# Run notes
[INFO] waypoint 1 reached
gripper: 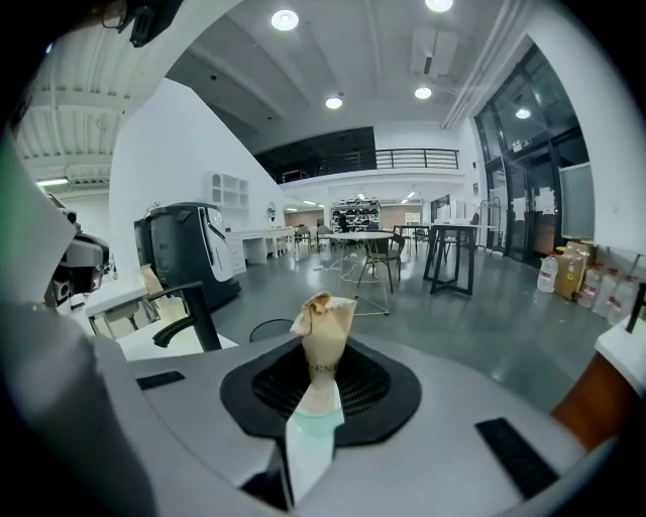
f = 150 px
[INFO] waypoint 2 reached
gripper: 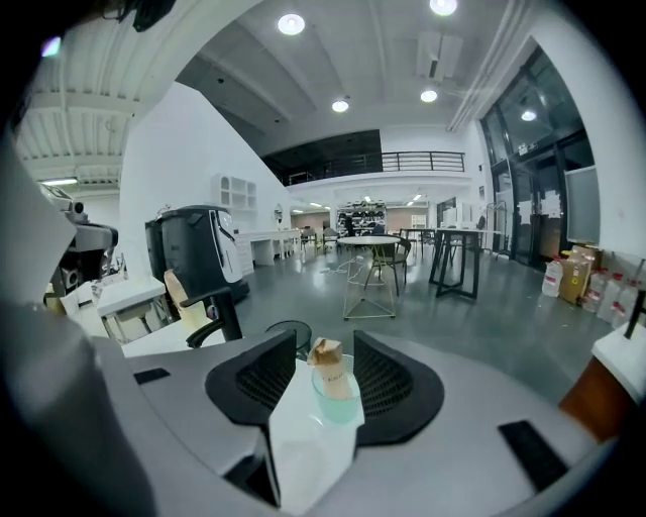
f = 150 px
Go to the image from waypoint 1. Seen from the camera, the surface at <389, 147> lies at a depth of 4.9 m.
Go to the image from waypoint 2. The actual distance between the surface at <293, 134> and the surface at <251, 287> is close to 7.0 m.
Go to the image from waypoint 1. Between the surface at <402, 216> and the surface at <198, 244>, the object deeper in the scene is the surface at <402, 216>.
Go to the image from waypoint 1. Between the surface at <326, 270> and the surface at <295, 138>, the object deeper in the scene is the surface at <295, 138>.
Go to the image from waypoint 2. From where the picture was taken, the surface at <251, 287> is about 2.0 m away.
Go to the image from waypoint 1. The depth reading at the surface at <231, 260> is 2.3 m.
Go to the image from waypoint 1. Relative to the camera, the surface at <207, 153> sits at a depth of 2.1 m.
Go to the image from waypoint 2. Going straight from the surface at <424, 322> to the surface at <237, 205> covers 3.4 m.
